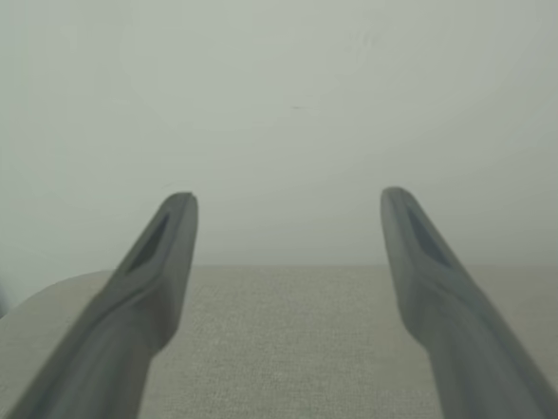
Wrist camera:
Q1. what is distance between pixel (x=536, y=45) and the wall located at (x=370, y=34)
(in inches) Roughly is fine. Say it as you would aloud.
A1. nine inches

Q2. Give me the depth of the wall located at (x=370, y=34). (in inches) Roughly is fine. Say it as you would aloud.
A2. twenty-four inches

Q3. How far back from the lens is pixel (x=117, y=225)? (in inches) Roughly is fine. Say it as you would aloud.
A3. thirty-one inches

